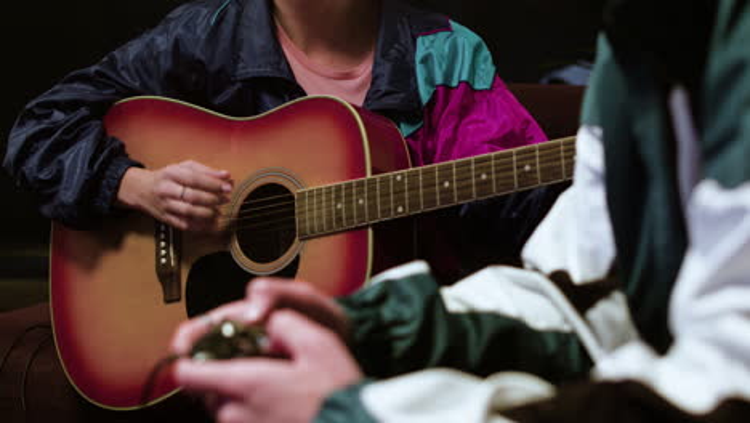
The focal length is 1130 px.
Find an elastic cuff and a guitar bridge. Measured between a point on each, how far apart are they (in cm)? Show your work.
Elastic cuff: at (112, 185), depth ≈ 157.6 cm
Guitar bridge: at (169, 261), depth ≈ 154.2 cm
Offset in the image plane ≈ 13.5 cm
Depth offset = 157.6 - 154.2 = 3.4 cm
Distance = sqrt(offset in the image plane^2 + depth offset^2) = sqrt(13.5^2 + 3.4^2) = 13.9 cm
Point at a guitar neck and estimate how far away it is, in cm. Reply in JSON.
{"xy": [430, 188], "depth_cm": 142.2}
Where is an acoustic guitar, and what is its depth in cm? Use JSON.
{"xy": [266, 226], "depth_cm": 150.1}
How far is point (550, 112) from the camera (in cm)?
181.9
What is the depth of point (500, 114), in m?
1.665
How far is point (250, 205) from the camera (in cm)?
151.9
